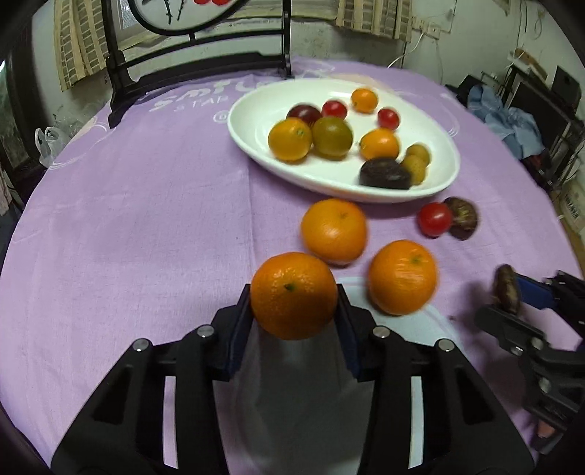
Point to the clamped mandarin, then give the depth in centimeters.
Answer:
(294, 295), 9.4 centimeters

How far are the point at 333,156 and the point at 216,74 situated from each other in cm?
31.5

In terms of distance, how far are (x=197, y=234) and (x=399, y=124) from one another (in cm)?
26.2

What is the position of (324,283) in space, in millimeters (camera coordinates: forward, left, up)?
(101, -15, -24)

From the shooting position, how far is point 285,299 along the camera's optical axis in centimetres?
9.4

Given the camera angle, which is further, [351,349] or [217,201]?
[217,201]

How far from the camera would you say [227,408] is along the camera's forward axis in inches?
3.67

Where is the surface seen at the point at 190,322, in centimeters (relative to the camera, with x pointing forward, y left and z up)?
(12.1, 6.3, -5.6)

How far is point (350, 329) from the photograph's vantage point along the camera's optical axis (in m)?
0.08

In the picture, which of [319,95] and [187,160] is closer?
[187,160]

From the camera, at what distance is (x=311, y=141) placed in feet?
0.60

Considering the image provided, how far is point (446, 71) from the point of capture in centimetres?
78.3

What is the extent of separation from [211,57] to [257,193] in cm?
34.2

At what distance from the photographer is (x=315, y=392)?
0.333 feet

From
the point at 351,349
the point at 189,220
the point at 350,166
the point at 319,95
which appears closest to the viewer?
the point at 351,349

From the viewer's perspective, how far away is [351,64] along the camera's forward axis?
0.41 m

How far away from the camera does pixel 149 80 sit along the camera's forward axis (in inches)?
11.81

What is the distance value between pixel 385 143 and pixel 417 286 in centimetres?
13.4
